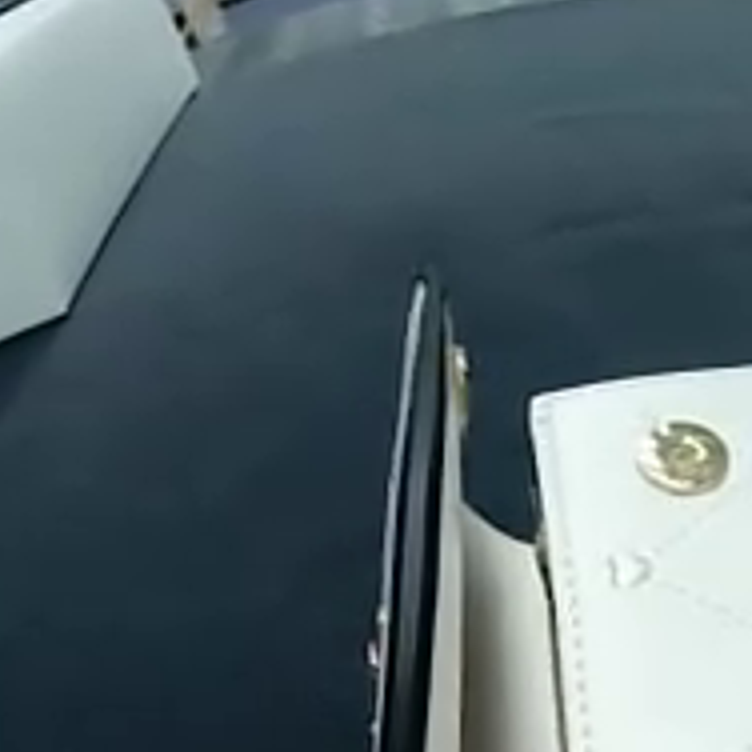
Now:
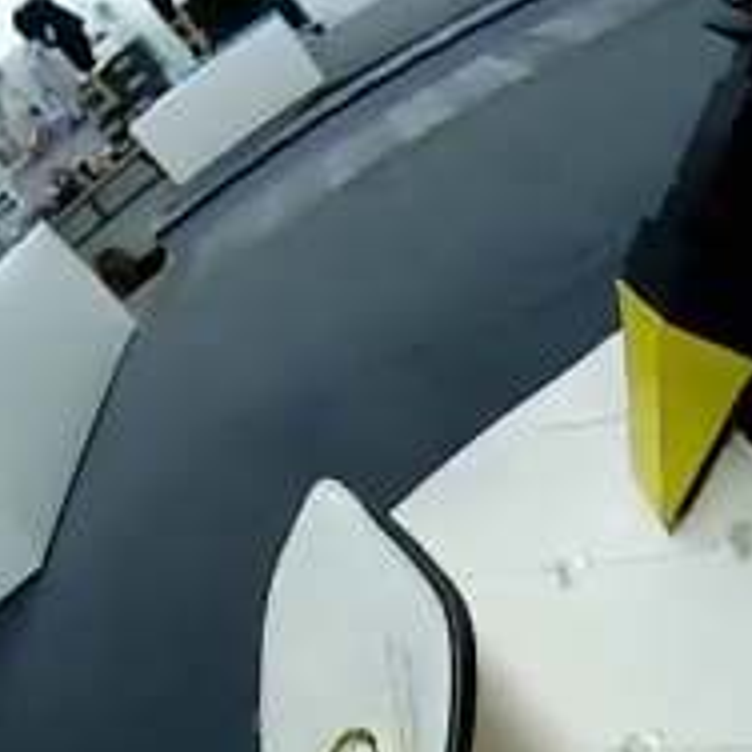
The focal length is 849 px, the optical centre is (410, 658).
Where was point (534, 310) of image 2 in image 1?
[717, 228]
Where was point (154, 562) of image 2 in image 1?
[219, 344]
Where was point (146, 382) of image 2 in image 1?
[206, 147]
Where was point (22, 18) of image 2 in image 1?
out of view
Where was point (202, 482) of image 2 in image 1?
[288, 272]
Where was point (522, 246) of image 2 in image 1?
[699, 155]
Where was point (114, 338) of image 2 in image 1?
[174, 92]
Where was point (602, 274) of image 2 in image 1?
out of view
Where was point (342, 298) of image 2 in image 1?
[474, 129]
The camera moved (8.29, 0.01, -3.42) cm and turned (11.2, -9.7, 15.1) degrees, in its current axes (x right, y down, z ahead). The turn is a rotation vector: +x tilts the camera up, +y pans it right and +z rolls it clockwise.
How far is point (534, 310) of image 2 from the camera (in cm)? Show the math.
Match in image 1: (717, 228)
Lens distortion: too large to triangulate
Depth ~ 35.1 cm
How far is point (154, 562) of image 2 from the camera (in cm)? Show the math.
Match in image 1: (219, 344)
Lens distortion: too large to triangulate
Depth ~ 41.3 cm
